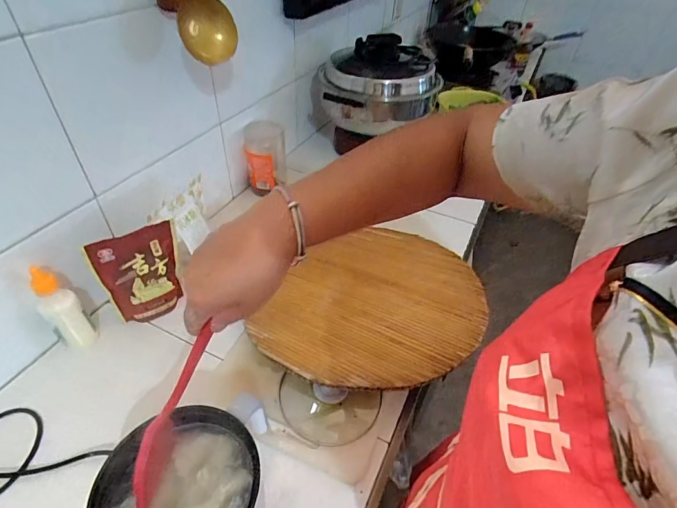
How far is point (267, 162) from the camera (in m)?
0.959
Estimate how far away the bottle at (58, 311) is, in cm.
63.6
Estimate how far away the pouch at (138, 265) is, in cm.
69.3
